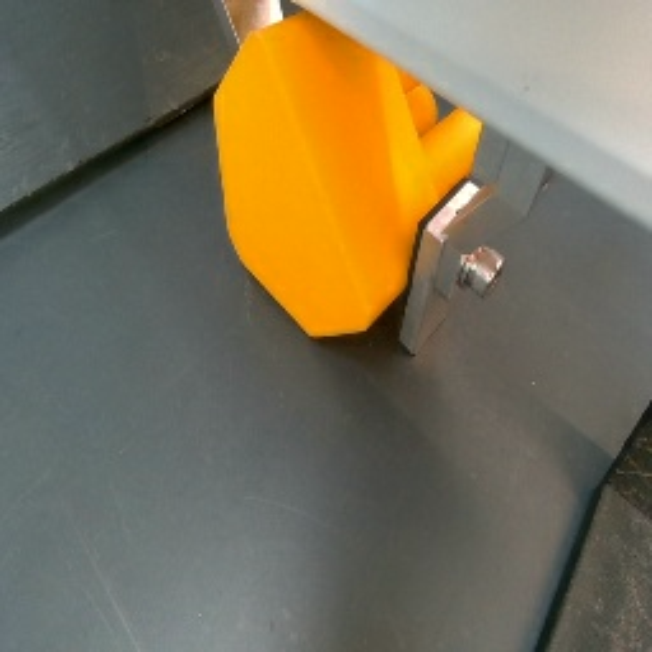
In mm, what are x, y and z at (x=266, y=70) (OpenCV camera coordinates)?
(-13, -49, 100)

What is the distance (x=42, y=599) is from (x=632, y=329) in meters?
0.19

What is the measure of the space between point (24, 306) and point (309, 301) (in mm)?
107

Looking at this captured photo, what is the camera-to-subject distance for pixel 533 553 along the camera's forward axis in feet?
0.34

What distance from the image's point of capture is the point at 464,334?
13.6 cm

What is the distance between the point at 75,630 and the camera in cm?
9.6

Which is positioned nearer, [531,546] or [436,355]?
[531,546]

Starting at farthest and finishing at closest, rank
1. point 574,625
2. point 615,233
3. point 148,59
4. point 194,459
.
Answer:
point 148,59, point 615,233, point 194,459, point 574,625

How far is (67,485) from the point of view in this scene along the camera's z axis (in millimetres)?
113

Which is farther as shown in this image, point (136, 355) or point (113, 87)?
point (113, 87)

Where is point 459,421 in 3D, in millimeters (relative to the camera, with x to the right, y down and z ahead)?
(43, 21, 120)

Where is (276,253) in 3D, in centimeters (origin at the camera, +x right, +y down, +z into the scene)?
(-1.3, -1.8, 12.7)

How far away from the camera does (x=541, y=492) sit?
110mm

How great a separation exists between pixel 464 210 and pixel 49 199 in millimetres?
169

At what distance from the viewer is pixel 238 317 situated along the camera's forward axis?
0.14 metres

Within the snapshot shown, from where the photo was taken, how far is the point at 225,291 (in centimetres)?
14.7

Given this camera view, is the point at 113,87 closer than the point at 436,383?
No

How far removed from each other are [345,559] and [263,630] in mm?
24

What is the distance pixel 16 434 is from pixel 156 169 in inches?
4.06

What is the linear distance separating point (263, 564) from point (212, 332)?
0.06m

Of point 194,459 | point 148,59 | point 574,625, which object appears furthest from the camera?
point 148,59

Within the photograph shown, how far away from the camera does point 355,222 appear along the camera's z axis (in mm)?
106

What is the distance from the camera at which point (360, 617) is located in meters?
0.10
